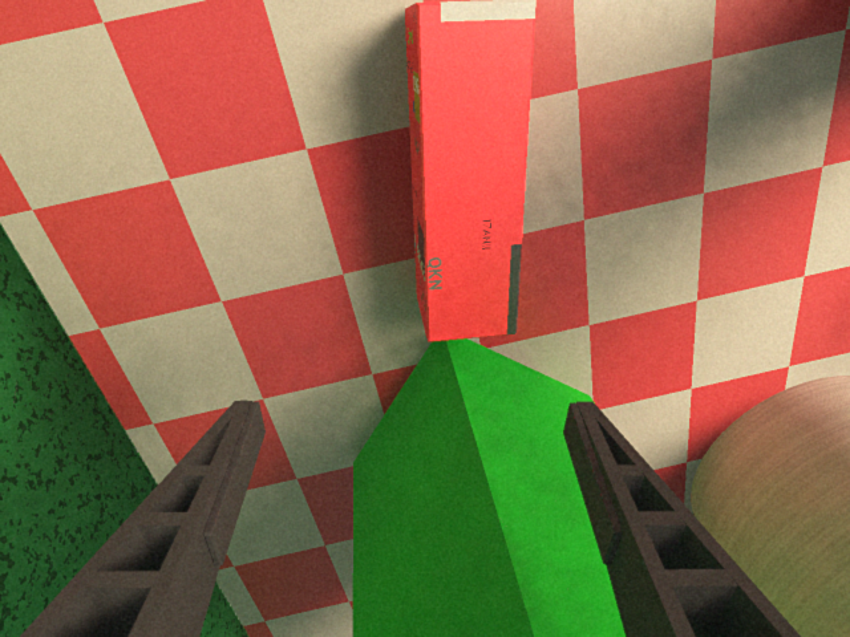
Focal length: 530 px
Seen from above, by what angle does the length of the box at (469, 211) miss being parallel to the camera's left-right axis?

88°

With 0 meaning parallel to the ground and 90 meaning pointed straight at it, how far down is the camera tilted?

61°

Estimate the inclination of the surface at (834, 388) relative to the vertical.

13°

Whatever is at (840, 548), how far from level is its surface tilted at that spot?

80°

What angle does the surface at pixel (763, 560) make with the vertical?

11°

